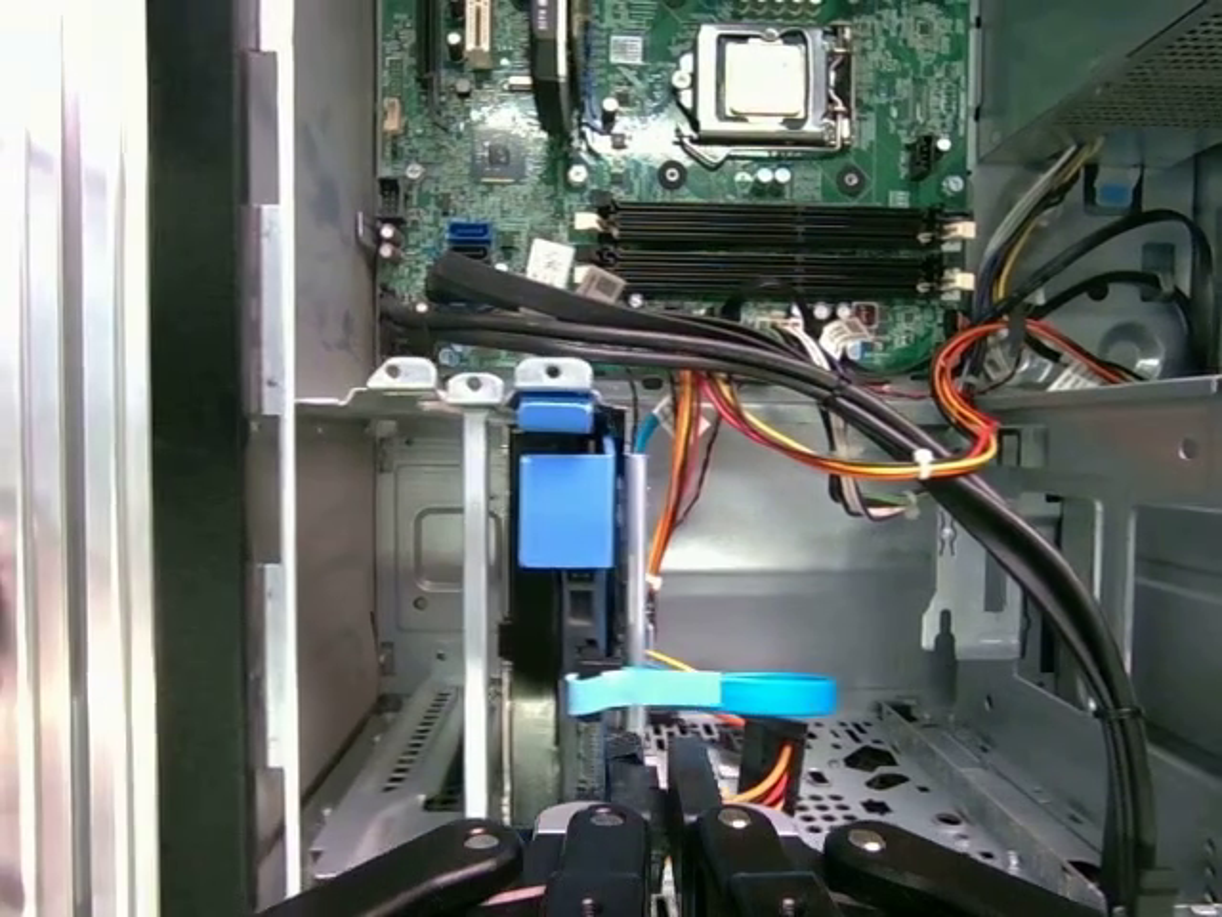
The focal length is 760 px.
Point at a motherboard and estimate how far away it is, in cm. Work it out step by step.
Location: (680, 153)
Opposite edges: (380, 185), (967, 185)
Size in pixels = 967 − 380 = 587 px
Physical size ≈ 24.0 cm
Distance from the camera = focal length × physical size / size in pixels = 760 × 24.0 / 587 = 31.1 cm
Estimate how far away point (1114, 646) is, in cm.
20.5
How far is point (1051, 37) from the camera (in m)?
0.272
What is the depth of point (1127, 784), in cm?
19.8
